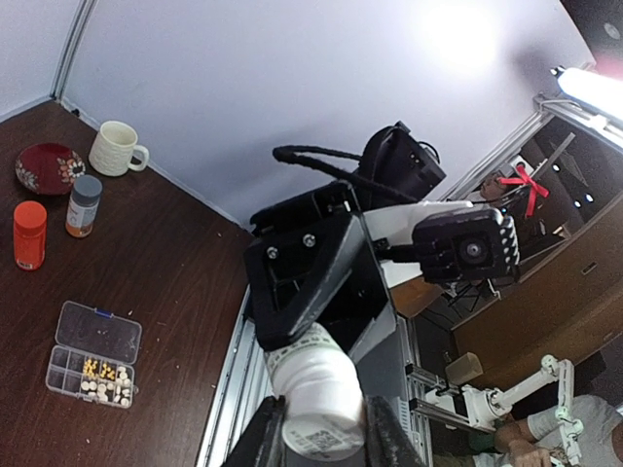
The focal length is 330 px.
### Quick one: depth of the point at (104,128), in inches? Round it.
22 in

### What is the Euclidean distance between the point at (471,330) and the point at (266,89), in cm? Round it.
298 cm

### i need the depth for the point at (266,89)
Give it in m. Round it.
0.66 m

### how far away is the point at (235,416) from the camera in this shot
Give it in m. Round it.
0.48 m

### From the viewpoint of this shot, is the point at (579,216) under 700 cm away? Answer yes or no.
Yes

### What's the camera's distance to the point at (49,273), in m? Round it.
0.40 m

